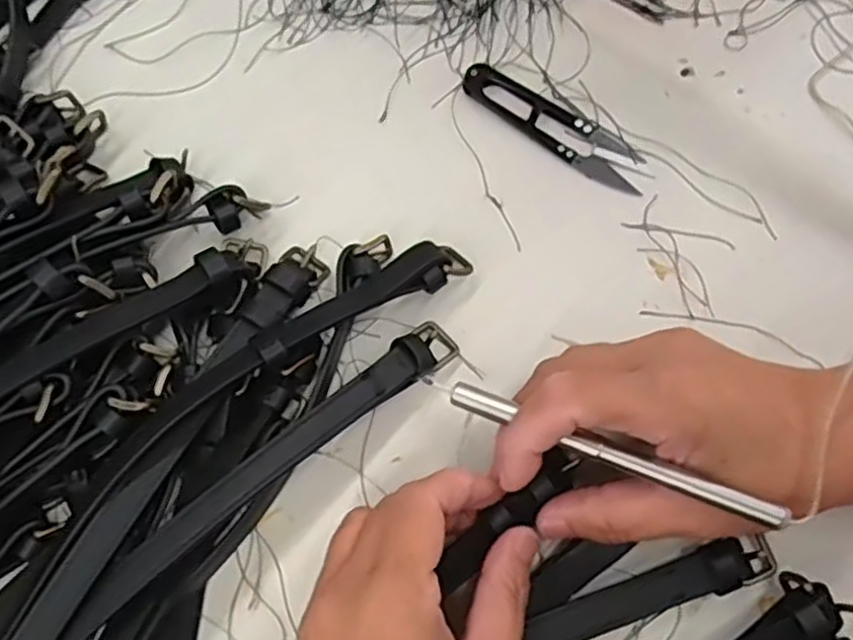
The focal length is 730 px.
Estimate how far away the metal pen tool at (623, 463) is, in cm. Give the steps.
Edge pixels: (450, 390), (791, 521)
True span across the line of sight ≈ 13.3 cm
Apparent span = √((791 − 450)² + (521 − 390)²) = 365 px
Distance from the camera = focal length × true span / apparent span = 730 × 13.3 / 365 = 26.6 cm
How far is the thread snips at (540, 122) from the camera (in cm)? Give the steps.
Edge pixels: (464, 73), (640, 193)
True span across the line of sight ≈ 10.4 cm
Apparent span = √((640 − 464)² + (193 − 73)²) = 213 px
Distance from the camera = focal length × true span / apparent span = 730 × 10.4 / 213 = 35.6 cm
